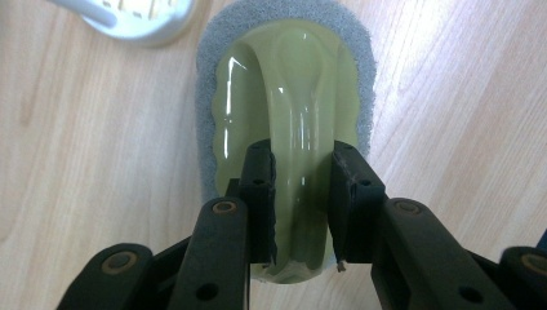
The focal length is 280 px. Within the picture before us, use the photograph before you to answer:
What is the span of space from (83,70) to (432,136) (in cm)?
22.7

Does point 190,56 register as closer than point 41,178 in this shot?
Yes

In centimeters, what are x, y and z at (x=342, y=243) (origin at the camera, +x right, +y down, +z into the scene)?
(2.0, 2.6, 8.2)

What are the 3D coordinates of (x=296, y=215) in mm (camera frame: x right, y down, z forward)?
(8, 21, 97)

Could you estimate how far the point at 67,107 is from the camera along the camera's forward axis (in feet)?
0.606

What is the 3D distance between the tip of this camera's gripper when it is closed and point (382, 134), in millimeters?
88

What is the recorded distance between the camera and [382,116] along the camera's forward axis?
17.4 centimetres

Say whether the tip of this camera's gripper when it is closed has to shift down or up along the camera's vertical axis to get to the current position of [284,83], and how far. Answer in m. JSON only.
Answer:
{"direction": "up", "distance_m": 0.026}

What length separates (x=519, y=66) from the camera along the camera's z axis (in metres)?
0.164

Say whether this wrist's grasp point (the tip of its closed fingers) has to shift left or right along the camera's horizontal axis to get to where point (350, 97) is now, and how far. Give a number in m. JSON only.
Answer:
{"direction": "right", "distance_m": 0.022}

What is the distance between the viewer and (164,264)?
64mm

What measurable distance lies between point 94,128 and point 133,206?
59 millimetres

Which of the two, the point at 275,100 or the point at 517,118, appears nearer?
the point at 275,100

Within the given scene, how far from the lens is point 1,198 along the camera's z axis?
0.201 m

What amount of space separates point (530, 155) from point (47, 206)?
328mm

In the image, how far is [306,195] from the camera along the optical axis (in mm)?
97

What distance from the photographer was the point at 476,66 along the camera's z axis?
6.50 inches

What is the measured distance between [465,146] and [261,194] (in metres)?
0.159

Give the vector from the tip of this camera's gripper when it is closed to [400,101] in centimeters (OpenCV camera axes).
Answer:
(6.8, -3.5, 6.0)

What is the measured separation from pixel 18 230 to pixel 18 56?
12.5 centimetres

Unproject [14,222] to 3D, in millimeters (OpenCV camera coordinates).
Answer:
(-191, 50, 205)

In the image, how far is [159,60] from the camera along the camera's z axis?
0.575 ft

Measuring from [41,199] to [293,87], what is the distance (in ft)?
0.690

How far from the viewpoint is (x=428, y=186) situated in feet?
0.594

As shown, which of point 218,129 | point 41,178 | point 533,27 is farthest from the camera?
point 41,178

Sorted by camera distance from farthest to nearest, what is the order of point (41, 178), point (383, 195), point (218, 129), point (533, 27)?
point (41, 178), point (533, 27), point (218, 129), point (383, 195)

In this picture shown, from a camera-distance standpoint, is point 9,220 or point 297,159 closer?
point 297,159
